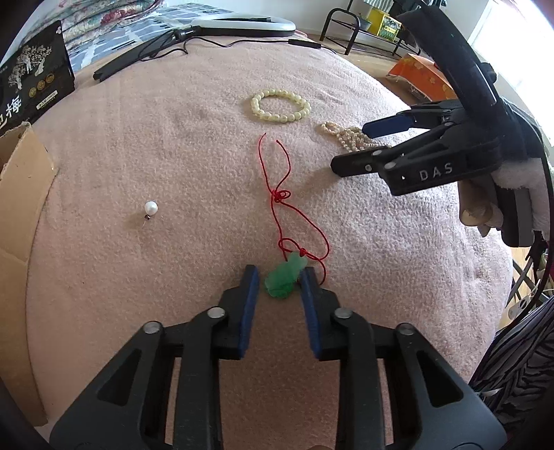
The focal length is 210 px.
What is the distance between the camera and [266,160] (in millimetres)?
158

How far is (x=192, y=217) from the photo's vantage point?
12.7 cm

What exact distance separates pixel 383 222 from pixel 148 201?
171 millimetres

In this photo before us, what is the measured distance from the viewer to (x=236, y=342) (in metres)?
0.066

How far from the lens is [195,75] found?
20.7cm

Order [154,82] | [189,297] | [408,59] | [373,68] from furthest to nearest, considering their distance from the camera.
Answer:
[373,68]
[408,59]
[154,82]
[189,297]

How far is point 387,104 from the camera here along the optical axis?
0.260 metres

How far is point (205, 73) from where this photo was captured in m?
0.212

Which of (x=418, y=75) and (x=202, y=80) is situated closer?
(x=202, y=80)

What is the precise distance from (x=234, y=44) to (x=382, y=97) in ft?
0.872

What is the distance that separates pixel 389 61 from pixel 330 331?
2577 millimetres

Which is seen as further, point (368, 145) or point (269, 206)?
point (368, 145)

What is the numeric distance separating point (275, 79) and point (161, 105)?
0.138 metres

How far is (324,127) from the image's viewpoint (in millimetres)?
189

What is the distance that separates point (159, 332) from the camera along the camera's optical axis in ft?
0.206

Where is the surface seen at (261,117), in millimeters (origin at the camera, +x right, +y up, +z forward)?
(-15, 93, 179)

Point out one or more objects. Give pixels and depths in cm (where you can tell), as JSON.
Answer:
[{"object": "green pendant", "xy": [284, 278], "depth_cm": 11.8}, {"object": "red cord", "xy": [280, 194]}, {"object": "cardboard box", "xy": [21, 194]}, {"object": "blanket", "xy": [173, 132], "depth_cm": 15.6}, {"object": "loose pearl", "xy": [151, 208], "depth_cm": 11.8}]

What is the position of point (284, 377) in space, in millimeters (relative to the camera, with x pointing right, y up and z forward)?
(4, -89, 96)
